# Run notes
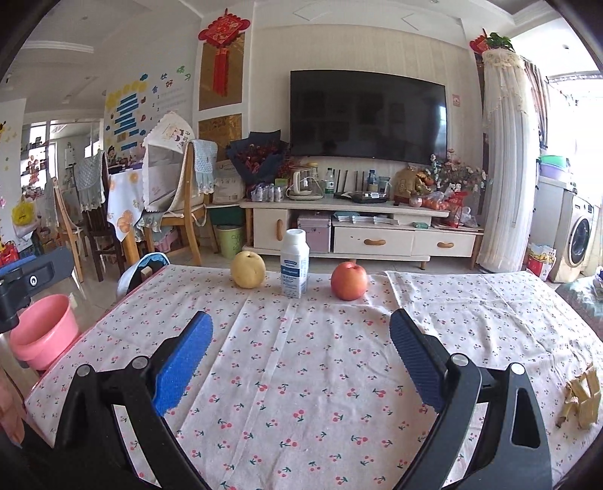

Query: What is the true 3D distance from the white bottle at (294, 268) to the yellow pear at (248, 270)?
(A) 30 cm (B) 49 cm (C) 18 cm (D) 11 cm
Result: (D)
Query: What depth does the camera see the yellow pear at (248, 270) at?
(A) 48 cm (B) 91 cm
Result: (A)
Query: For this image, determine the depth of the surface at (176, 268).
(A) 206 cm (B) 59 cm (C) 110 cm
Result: (B)
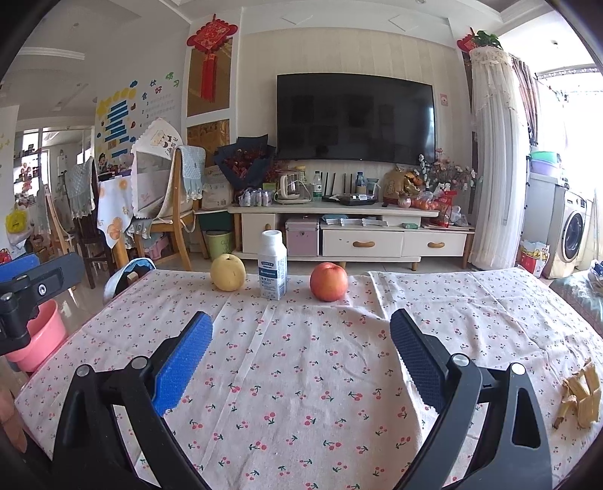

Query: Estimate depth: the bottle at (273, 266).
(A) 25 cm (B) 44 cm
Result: (B)
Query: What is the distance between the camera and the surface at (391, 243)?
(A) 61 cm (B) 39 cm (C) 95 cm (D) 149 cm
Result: (D)
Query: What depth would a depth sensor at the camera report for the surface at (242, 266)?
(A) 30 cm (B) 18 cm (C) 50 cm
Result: (C)
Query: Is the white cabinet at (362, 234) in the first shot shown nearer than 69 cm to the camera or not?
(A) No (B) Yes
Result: (A)
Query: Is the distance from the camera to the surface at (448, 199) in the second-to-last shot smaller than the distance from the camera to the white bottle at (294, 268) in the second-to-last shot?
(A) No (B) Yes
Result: (A)
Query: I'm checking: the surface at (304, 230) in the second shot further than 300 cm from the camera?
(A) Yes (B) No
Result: (B)
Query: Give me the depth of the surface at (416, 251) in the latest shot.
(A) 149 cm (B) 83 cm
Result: (A)
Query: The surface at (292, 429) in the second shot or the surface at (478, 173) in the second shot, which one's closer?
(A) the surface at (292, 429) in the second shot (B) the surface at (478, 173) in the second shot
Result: (A)
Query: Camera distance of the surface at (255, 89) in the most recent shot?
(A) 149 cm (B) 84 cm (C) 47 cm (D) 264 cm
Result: (A)
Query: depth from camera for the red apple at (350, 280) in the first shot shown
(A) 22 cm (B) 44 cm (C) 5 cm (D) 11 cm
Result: (B)
